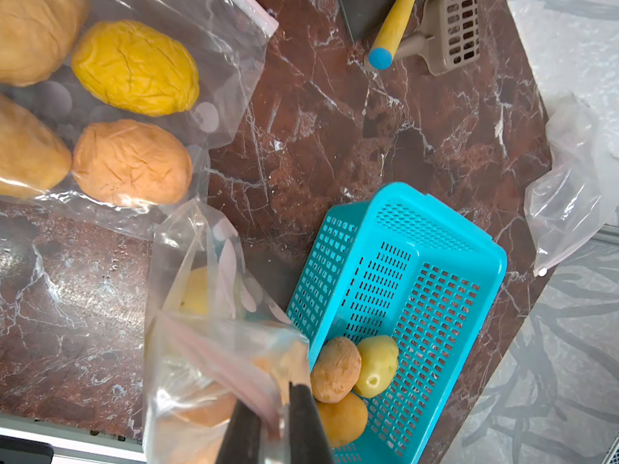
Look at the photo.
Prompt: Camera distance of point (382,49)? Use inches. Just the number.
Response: 12

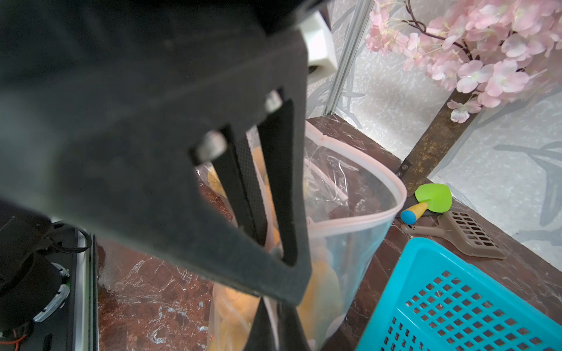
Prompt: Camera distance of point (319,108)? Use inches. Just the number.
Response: 30

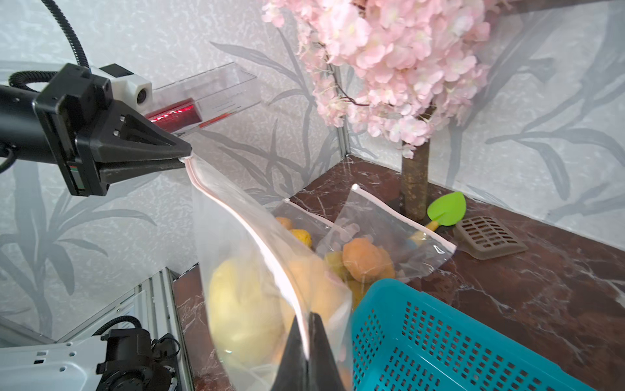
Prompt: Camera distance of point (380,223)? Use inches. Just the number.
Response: 17

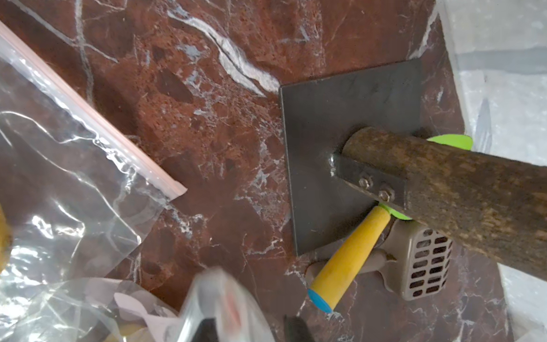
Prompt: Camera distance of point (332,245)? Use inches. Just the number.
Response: 12

